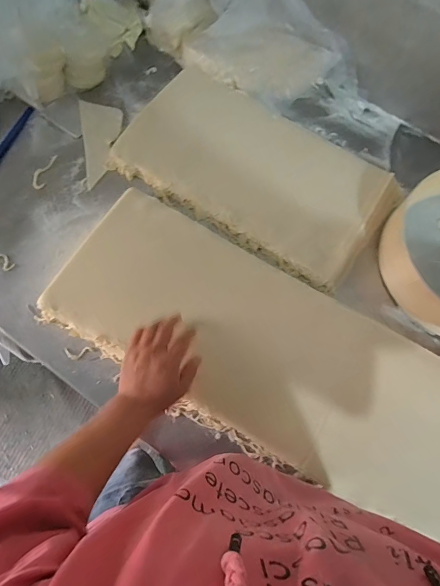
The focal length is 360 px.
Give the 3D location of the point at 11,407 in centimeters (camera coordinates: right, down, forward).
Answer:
(-72.3, 39.5, 116.5)

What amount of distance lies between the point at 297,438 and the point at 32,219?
57.4 cm

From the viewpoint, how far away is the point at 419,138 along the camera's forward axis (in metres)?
0.734

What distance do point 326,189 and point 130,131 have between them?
37.9cm

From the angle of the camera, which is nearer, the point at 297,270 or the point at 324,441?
the point at 324,441

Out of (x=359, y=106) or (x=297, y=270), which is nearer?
(x=297, y=270)

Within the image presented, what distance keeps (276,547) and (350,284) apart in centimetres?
45.3

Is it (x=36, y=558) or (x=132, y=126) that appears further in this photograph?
(x=132, y=126)

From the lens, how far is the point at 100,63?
733mm

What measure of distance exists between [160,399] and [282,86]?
0.617 m

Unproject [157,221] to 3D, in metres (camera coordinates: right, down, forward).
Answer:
(-0.108, -0.122, 0.615)

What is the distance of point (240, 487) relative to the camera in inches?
13.73

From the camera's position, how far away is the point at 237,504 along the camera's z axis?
0.327 m

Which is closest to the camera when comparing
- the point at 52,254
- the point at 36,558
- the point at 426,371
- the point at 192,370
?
the point at 36,558

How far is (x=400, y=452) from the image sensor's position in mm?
512

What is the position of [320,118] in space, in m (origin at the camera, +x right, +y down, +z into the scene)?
(0.194, -0.337, 0.728)

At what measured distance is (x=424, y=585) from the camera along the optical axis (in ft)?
0.763

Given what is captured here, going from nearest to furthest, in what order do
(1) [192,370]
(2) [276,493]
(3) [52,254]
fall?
(2) [276,493] < (1) [192,370] < (3) [52,254]

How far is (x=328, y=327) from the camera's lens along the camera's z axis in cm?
56.4

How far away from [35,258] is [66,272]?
7.2cm

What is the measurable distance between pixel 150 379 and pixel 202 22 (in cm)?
68.7

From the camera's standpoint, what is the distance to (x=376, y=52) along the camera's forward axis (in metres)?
0.700

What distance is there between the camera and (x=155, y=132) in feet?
2.186
